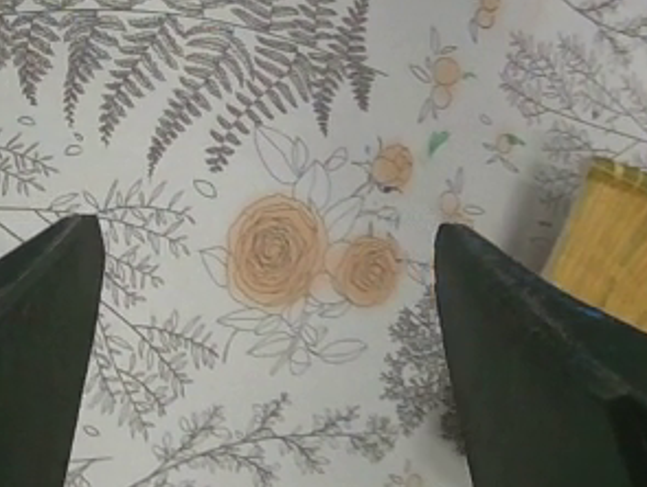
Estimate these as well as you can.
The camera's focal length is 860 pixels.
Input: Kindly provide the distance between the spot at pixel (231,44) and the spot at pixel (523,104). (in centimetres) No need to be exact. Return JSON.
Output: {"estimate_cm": 14}
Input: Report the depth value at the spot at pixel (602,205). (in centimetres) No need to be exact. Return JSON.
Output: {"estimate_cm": 35}
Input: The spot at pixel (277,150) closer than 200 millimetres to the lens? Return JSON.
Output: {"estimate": false}
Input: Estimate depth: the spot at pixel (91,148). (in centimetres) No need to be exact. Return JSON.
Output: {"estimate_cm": 26}
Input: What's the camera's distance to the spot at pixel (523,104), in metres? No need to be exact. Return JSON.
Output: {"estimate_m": 0.36}
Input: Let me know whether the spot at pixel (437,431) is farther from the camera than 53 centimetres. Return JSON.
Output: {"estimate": false}
